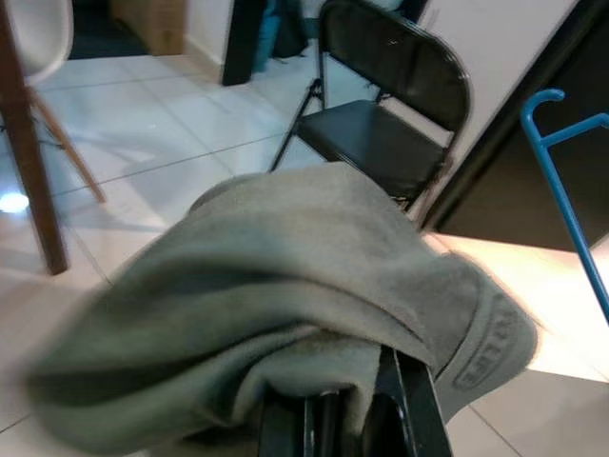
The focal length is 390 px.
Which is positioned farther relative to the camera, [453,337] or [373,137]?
[373,137]

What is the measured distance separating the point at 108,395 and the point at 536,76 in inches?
45.63

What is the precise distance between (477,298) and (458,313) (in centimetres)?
1.0

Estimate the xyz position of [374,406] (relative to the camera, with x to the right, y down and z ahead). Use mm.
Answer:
(12, 32, 68)

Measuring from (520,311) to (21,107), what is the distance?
2.538ft

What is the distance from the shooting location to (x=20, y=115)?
0.65 metres

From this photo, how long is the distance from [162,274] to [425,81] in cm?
84.9

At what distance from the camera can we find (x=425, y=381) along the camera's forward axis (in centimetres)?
7.3

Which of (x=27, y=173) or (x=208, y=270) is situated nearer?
(x=208, y=270)

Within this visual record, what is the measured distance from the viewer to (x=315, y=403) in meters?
0.07

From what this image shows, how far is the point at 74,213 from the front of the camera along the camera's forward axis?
1116 mm

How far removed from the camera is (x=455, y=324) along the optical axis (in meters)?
0.10

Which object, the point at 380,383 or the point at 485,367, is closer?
the point at 380,383

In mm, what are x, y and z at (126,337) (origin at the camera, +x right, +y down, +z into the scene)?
(-42, 26, 91)

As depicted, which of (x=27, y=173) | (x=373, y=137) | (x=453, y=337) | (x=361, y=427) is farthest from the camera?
(x=373, y=137)

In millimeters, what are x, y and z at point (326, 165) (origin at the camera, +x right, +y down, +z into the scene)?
(7, -20, 132)

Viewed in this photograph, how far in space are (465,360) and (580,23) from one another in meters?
1.10

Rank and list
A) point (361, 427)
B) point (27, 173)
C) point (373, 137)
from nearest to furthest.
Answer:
1. point (361, 427)
2. point (27, 173)
3. point (373, 137)

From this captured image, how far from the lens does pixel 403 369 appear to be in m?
0.07

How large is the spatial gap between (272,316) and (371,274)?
0.02 meters

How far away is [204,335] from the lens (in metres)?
0.08

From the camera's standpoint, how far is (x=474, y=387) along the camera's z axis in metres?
0.11

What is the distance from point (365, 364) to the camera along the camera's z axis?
7.0 centimetres
